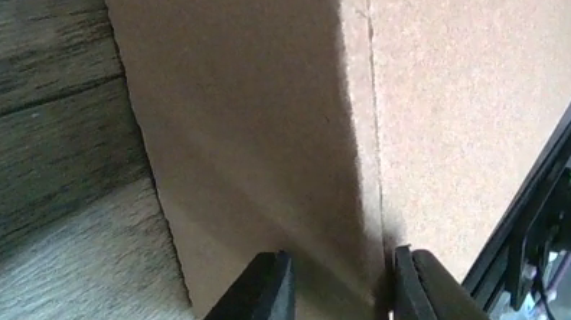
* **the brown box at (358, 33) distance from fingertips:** 46 mm.
